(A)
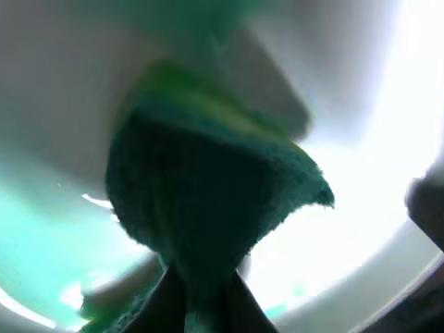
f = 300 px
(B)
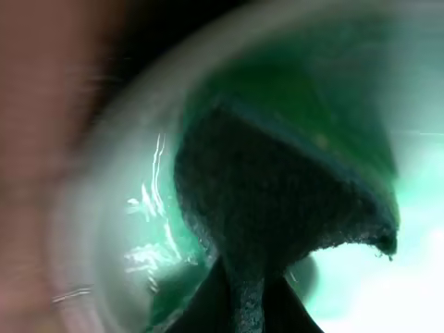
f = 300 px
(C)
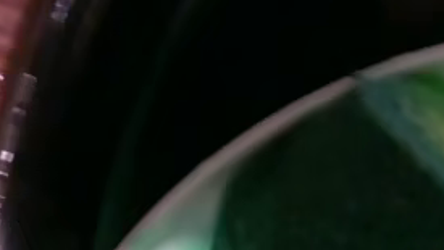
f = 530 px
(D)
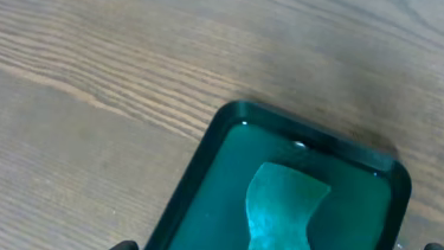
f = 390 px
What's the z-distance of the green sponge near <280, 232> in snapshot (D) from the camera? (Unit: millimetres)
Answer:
~322 mm
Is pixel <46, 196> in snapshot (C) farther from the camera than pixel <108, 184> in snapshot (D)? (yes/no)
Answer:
No
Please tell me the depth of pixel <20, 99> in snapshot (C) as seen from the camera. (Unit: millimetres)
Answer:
~101 mm
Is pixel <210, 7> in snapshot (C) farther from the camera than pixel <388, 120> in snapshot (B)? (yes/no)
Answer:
Yes
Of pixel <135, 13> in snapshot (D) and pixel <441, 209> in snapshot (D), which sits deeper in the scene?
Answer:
Pixel <135, 13> in snapshot (D)
